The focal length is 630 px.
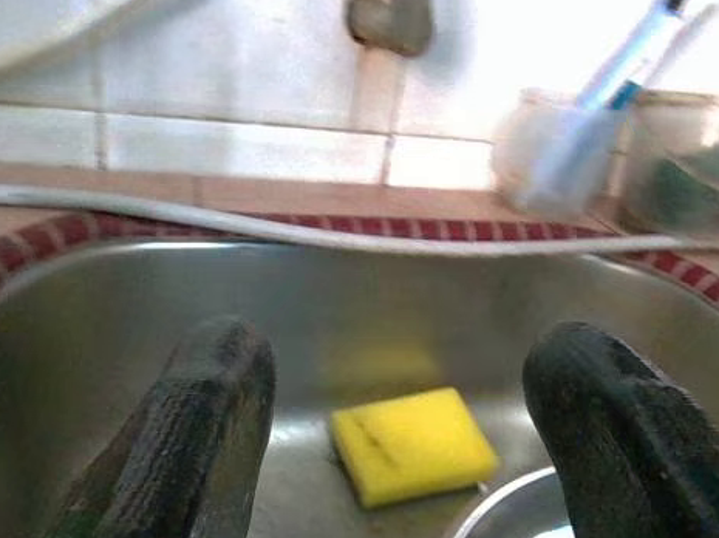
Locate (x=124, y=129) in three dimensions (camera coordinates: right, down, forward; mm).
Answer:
(-142, -84, 381)

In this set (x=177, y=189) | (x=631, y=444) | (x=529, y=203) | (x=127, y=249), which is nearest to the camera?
(x=631, y=444)

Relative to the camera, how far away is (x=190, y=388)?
75 mm

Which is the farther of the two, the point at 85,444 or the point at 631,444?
the point at 85,444

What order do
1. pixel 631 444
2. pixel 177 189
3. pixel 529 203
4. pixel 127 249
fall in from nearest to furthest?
pixel 631 444 → pixel 127 249 → pixel 177 189 → pixel 529 203

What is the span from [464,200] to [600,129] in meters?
0.099

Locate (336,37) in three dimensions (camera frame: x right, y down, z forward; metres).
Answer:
(-0.014, -0.143, 0.395)

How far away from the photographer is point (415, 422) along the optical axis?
40.5 centimetres

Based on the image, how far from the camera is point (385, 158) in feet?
1.444

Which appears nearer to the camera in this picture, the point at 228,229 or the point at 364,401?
the point at 228,229

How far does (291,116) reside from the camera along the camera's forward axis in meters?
0.409

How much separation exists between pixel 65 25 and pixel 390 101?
198 mm

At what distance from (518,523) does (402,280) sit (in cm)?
16.7

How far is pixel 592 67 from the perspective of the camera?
454mm

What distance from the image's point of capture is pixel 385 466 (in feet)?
1.240

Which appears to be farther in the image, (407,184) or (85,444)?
(407,184)

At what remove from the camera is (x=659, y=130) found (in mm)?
398

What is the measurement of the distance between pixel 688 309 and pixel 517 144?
0.496 ft

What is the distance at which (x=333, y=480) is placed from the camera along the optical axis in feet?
1.279

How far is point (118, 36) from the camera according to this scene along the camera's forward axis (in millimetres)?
359

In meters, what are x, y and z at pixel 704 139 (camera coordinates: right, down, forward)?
(0.212, -0.079, 0.387)

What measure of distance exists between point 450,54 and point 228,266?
0.207m

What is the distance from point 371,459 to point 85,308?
0.188m
